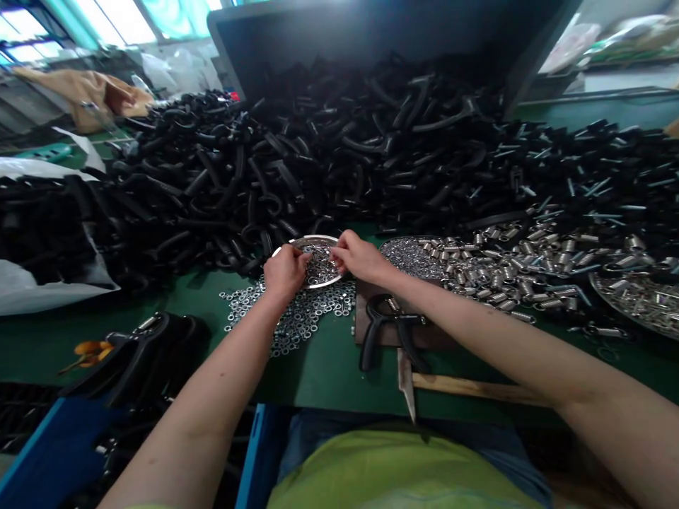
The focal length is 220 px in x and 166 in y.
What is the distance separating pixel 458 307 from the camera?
0.251 m

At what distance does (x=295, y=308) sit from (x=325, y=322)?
0.061 meters

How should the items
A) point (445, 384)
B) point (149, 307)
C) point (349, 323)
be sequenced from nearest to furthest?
point (445, 384) < point (349, 323) < point (149, 307)

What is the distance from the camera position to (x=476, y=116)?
1.250 feet

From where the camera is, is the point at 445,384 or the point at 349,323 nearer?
the point at 445,384

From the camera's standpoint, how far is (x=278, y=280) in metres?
0.340

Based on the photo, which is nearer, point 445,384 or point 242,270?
point 445,384

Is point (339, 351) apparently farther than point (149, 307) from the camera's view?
No

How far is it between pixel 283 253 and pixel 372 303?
190 millimetres

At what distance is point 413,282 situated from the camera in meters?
0.284

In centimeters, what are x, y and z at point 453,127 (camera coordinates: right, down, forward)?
(19.2, -28.7, 38.7)

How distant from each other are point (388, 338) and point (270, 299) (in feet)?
0.646

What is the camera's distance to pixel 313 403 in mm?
306

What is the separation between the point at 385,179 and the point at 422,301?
29.4 cm

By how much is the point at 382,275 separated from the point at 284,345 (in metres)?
0.228

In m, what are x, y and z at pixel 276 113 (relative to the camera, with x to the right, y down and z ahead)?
(-0.136, -0.400, 0.463)

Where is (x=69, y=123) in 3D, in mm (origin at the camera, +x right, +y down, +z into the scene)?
(-1795, -1163, 1355)

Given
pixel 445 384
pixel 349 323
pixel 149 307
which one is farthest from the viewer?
pixel 149 307

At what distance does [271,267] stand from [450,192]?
366 millimetres

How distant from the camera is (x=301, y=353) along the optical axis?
1.178 ft

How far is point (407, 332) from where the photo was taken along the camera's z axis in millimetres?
337

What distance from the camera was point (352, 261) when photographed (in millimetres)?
316

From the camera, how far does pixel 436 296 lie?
0.267 meters
